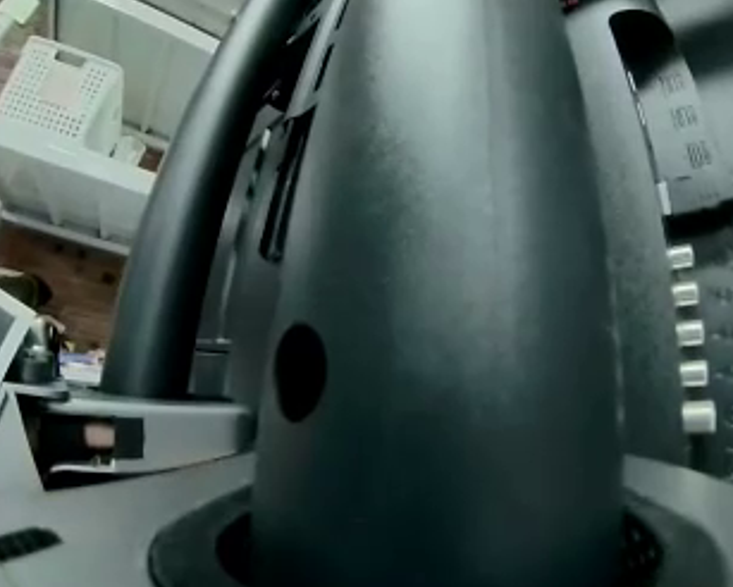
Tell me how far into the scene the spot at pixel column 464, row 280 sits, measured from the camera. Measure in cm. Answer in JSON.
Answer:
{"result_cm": 6.1}
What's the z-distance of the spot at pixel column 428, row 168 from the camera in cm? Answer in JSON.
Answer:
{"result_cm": 6.8}
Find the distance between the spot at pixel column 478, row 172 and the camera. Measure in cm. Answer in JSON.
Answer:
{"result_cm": 6.5}
